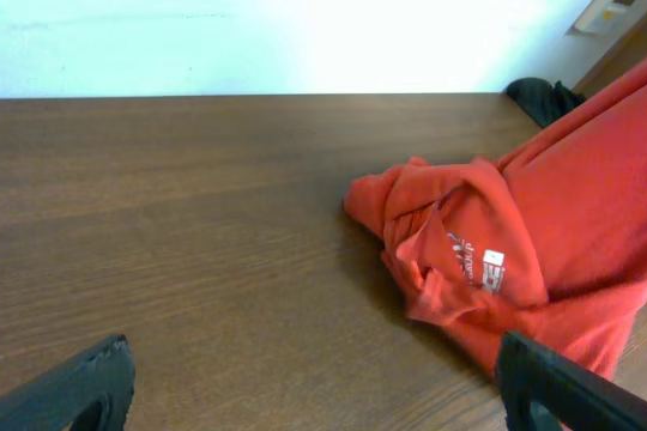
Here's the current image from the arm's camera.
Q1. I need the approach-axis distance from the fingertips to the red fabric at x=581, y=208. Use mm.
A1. Approx. 187 mm

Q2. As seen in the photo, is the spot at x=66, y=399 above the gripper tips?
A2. No

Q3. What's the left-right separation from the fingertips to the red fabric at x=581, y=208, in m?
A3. 0.194 m right

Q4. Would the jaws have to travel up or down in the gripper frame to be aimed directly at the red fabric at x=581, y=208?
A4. Down

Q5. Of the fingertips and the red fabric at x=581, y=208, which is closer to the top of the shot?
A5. The red fabric at x=581, y=208

